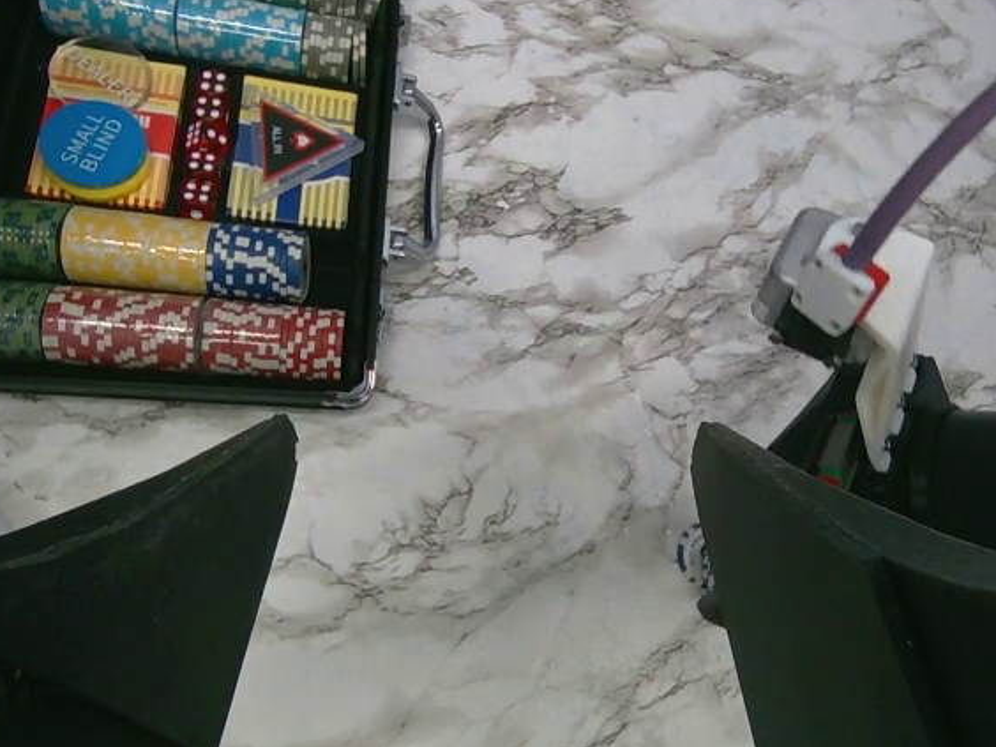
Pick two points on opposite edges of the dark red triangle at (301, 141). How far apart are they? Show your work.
True size ≈ 4.6 cm
Opposite edges: (262, 141), (345, 141)
Size in the image = 345 − 262 = 83 px
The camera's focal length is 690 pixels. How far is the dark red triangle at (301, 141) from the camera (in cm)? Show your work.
Distance = focal length × true size / size in the image = 690 × 4.6 / 83 = 38.2 cm
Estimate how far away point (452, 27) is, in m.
0.49
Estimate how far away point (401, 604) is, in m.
0.38
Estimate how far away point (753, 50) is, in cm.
56.0
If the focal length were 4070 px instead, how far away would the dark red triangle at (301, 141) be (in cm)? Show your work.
Distance = focal length × true size / size in the image = 4070 × 4.6 / 83 = 225.6 cm
